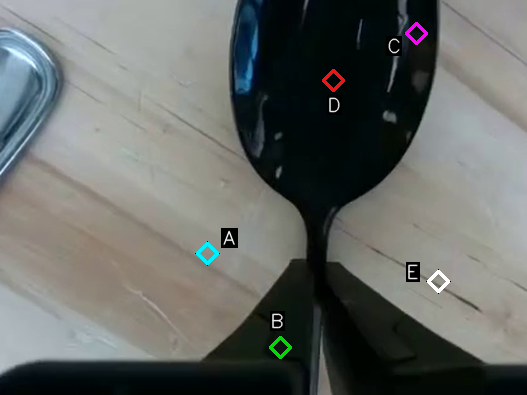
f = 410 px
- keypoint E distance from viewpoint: 112 mm
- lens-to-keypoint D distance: 88 mm
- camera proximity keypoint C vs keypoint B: Keypoint B
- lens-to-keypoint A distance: 114 mm
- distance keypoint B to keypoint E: 68 mm
